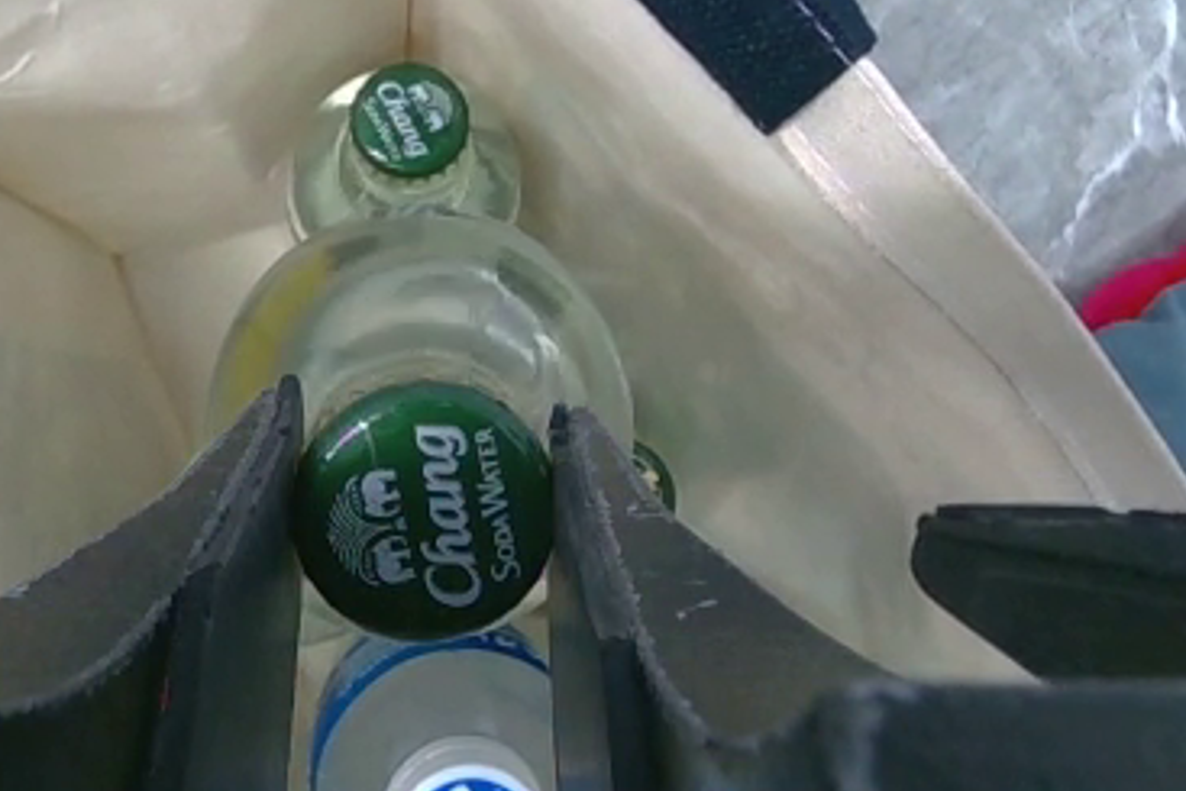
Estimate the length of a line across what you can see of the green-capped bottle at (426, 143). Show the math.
Physical span: about 5.6 cm
Edges: (294, 154), (513, 137)
Span in pixels = sqrt((513 - 294)^2 + (154 - 137)^2) = 220 px
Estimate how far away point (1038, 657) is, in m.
0.13
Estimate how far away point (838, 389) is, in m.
0.28
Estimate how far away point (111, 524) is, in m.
0.33
